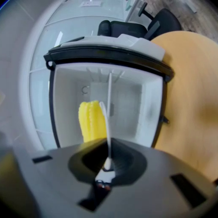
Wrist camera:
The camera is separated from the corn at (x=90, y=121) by 111 mm.
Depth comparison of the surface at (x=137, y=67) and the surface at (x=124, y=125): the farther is the surface at (x=124, y=125).
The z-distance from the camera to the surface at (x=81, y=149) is 62 mm.
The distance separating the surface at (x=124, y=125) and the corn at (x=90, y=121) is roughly 372 mm.
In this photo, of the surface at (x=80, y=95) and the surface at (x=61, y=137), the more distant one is the surface at (x=80, y=95).
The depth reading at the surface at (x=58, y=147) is 203 mm.
